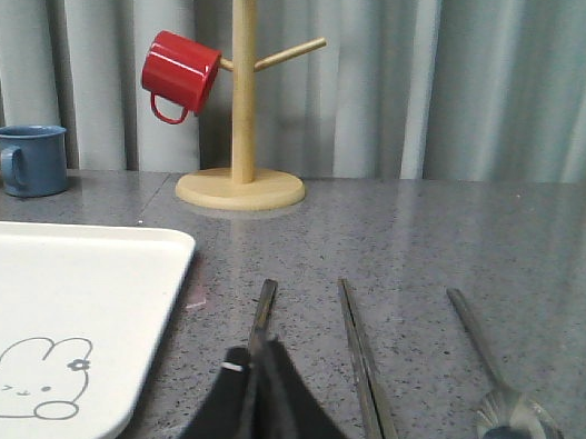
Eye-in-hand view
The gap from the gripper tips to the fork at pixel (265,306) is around 9.8 in.
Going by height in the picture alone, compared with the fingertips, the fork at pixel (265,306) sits higher.
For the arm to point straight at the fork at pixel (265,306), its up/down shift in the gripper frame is 3.9 in down.
